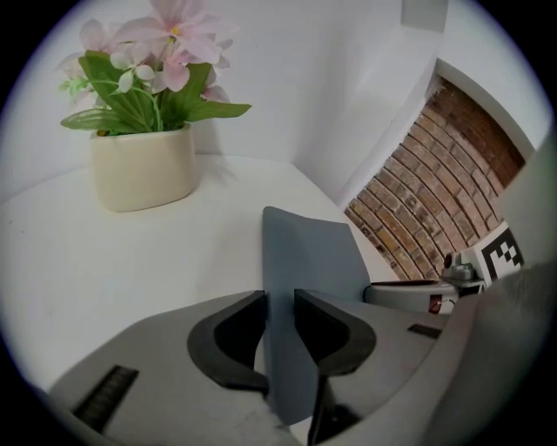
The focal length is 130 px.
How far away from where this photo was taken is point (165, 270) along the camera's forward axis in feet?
0.282

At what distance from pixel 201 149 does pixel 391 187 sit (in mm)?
665

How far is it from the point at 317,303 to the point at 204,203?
6.31 inches

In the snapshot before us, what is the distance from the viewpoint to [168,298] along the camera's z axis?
0.075 meters

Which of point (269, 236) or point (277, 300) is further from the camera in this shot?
point (269, 236)

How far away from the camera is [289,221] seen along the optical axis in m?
0.178

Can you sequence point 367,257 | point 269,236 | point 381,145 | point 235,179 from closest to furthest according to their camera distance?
point 269,236
point 235,179
point 367,257
point 381,145

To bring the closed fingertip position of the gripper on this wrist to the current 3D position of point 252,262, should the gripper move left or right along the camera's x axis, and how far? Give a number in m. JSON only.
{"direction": "left", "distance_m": 0.035}

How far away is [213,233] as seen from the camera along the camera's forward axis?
0.429 feet

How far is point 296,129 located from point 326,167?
185 millimetres

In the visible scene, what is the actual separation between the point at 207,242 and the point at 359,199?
0.633m

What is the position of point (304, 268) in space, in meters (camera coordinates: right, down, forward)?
(0.028, 0.052, 0.146)

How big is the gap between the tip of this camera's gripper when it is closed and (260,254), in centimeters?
4.8

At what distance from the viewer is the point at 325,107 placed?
11.48 inches

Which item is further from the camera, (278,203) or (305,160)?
(305,160)

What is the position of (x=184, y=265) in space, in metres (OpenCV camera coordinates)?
(-0.082, 0.036, 0.097)

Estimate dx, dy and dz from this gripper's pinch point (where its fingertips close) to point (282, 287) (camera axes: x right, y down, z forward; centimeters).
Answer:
(-0.5, 1.3, 2.0)

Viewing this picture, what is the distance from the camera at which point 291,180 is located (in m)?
0.310

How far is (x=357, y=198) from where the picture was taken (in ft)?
1.837

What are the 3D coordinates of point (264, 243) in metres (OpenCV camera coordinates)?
(-0.018, 0.023, 0.148)

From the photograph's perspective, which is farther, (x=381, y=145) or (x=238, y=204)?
(x=381, y=145)

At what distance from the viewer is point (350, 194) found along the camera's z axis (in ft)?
1.794

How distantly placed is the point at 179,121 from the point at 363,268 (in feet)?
0.979

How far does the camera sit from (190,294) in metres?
0.085

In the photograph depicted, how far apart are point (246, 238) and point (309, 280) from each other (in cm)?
8.6

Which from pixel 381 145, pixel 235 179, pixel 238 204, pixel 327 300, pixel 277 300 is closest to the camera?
pixel 327 300

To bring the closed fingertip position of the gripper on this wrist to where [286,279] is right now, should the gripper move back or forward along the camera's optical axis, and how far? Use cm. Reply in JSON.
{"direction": "forward", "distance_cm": 2.5}
